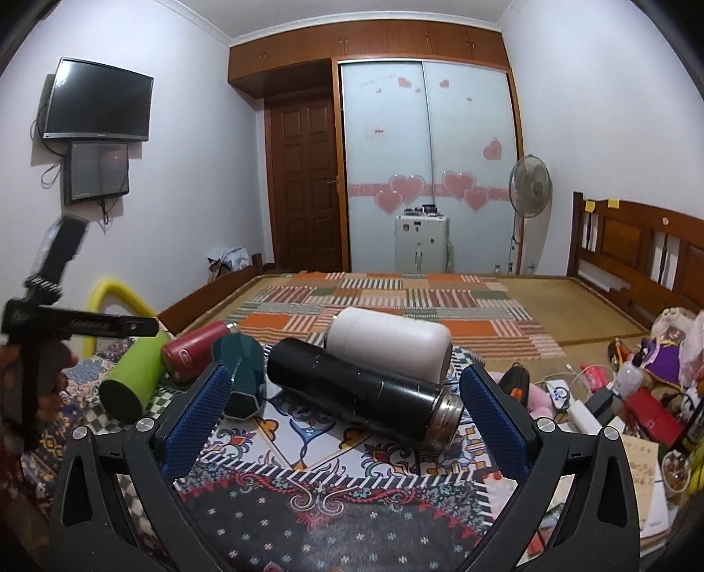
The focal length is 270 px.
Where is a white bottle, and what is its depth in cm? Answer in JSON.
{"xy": [392, 343], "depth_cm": 26.8}
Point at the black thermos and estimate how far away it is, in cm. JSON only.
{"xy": [361, 392], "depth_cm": 22.4}
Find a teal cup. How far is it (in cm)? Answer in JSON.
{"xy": [242, 374], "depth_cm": 25.6}
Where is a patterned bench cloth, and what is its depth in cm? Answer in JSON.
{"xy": [308, 445], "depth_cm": 22.6}
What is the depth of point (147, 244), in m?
1.272
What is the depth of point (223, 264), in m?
1.881
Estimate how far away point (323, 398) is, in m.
0.245
